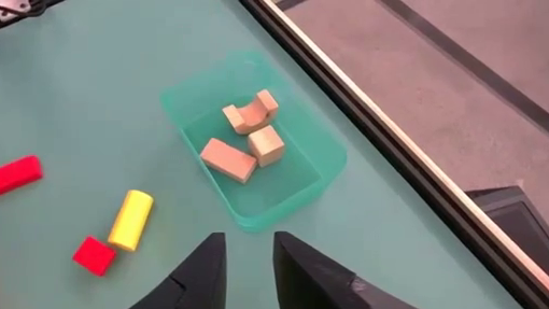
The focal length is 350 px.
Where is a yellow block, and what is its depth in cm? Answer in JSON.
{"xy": [131, 220], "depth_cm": 37.1}
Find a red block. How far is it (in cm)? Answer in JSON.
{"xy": [22, 171], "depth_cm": 42.5}
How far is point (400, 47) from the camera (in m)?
1.584
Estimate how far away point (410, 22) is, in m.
1.651
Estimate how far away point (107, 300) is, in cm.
36.3
